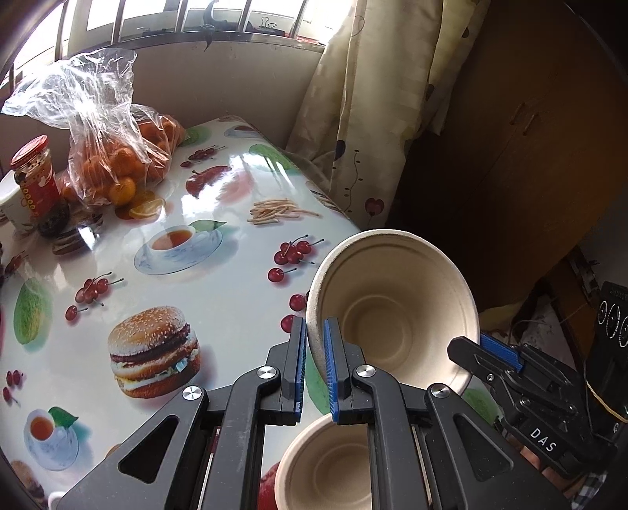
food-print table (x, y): (220, 290)
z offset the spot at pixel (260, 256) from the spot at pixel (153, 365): 10.2 cm.
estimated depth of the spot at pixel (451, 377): 13.8 cm.
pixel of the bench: Can't see any bench.
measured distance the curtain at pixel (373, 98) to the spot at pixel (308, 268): 34.3 cm.
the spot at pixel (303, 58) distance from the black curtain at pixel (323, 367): No black curtain in view.
